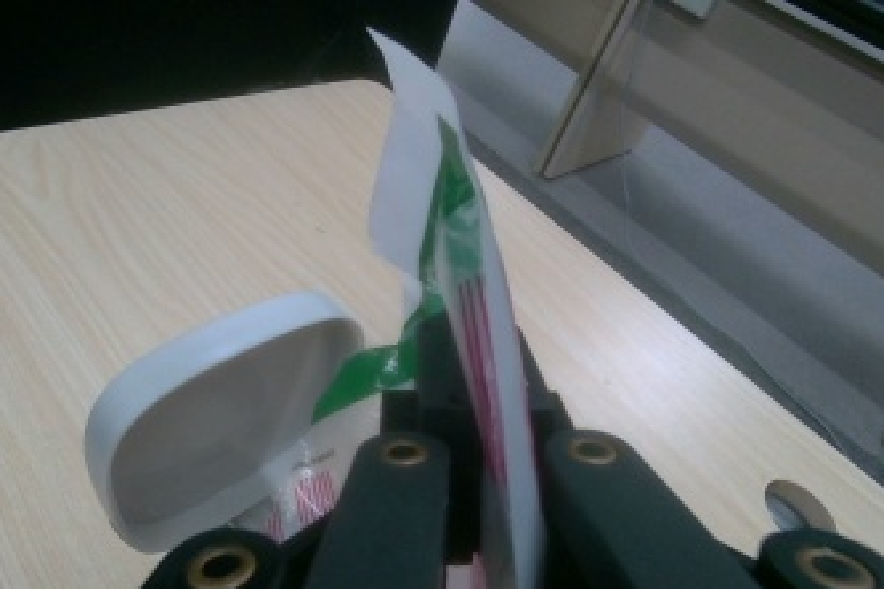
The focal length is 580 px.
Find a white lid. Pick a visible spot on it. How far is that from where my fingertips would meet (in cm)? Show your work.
Where the fingertips would meet: pixel (452, 363), depth ≈ 11.2 cm
White lid: pixel (200, 417), depth ≈ 13.5 cm
Forward = object depth - fingertip depth = 13.5 - 11.2 = 2.3 cm
Right of the fingertips ≈ -5.7 cm
Down from the fingertips ≈ 1.5 cm
Straight-line distance = √(forward² + right² + down²) = √(2.3² + (-5.7)² + 1.5²) = 6.3 cm
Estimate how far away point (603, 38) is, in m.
1.401
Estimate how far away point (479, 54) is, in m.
2.209
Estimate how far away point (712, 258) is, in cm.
171.6
